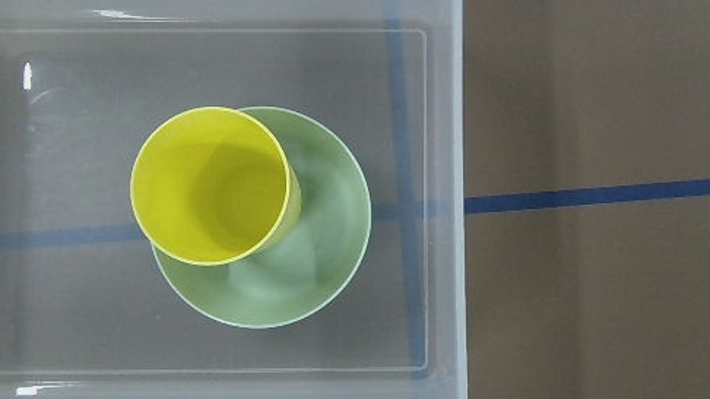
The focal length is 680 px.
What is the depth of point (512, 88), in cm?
42.5
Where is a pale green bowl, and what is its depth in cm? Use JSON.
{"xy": [272, 288], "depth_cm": 40.7}
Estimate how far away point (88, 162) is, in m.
0.416
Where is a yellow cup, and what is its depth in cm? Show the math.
Pixel: (214, 181)
Endpoints: (137, 220), (284, 152)
Apparent span = √((284 - 137)² + (220 - 152)²) = 162 px
Actual span ≈ 8.8 cm
Depth = focal length × actual span / apparent span = 680 × 8.8 / 162 = 36.9 cm
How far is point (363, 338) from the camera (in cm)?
41.0
